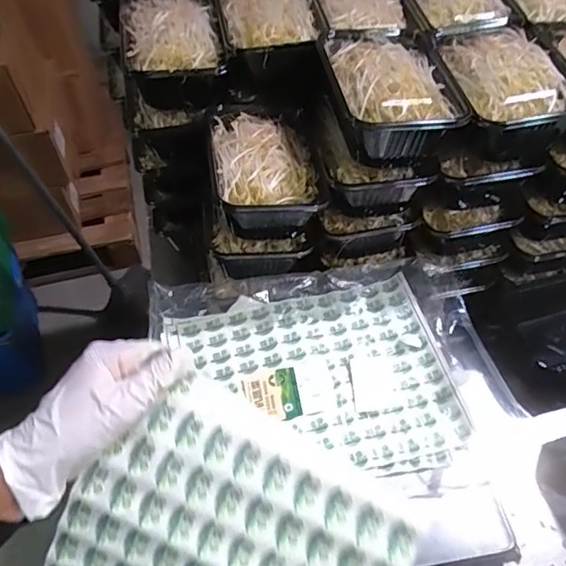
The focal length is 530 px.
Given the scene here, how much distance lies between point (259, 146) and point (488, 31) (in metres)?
0.293

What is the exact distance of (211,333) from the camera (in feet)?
1.972

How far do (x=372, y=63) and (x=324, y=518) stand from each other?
0.439 m

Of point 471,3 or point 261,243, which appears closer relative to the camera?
point 261,243

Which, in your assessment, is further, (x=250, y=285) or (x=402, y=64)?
(x=250, y=285)

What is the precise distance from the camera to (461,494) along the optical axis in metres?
0.490

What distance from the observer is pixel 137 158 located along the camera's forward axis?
2.300 feet

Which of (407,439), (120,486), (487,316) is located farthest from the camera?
(487,316)

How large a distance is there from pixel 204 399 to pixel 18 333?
1.226 m

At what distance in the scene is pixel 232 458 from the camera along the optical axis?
1.099 ft

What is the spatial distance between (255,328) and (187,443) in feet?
0.876

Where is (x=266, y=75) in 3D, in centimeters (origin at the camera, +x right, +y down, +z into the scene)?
(-2.0, -24.9, 63.0)

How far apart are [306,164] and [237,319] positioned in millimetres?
192

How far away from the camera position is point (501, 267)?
0.715 metres

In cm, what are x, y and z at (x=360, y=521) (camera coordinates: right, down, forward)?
(4.8, 14.6, 32.2)

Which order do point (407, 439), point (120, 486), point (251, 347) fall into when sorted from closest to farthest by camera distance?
point (120, 486)
point (407, 439)
point (251, 347)

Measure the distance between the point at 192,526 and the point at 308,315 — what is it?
1.015 ft

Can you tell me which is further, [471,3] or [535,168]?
[471,3]

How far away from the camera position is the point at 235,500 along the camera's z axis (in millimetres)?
332

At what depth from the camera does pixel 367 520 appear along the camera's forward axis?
32.3 centimetres

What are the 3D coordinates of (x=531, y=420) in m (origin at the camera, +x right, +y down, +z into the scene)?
(0.301, 0.166, 0.637)

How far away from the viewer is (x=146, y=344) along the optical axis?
357 mm

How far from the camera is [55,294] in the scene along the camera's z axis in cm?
186.3
